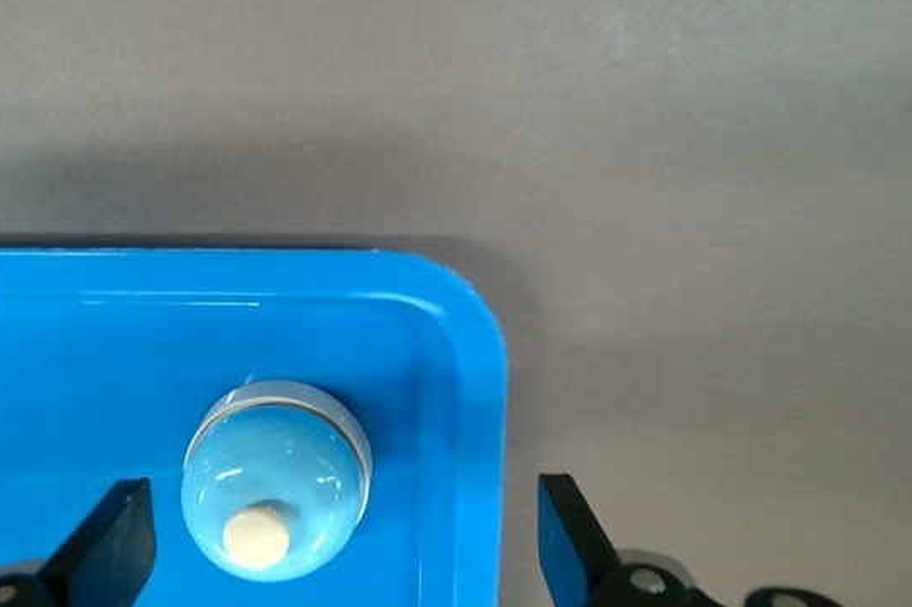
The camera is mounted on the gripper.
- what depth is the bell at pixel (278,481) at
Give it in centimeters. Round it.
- 20cm.
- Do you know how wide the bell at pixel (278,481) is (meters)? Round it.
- 0.06m.
